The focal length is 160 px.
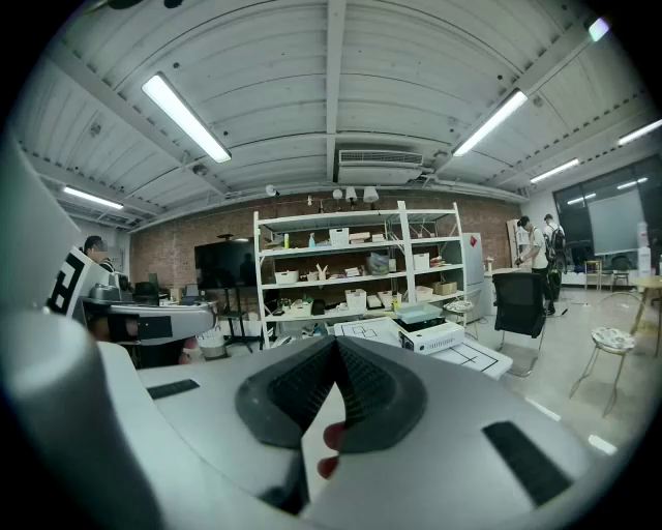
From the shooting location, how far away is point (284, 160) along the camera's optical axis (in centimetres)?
223.3

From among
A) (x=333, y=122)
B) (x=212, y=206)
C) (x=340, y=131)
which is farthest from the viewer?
(x=212, y=206)

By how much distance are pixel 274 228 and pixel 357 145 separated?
1.786 meters

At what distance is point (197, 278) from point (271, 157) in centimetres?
234.7

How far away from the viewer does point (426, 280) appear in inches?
104.02

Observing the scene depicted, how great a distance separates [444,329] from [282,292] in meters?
2.410

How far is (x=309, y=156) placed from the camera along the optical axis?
220.9 centimetres

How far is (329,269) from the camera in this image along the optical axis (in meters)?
2.599

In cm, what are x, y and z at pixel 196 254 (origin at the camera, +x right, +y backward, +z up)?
(-235.1, -212.2, 11.7)

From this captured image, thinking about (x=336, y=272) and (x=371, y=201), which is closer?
(x=371, y=201)

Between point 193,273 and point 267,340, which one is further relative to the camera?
point 193,273

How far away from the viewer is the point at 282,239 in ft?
7.048

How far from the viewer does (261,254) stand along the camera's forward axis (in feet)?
6.327

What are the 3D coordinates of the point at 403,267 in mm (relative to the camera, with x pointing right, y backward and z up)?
(1209, -2621, -116)

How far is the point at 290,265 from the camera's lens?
2.574 meters

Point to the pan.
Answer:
(418,314)

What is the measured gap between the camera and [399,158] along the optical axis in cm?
195.8

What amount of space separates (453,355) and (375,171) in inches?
97.57
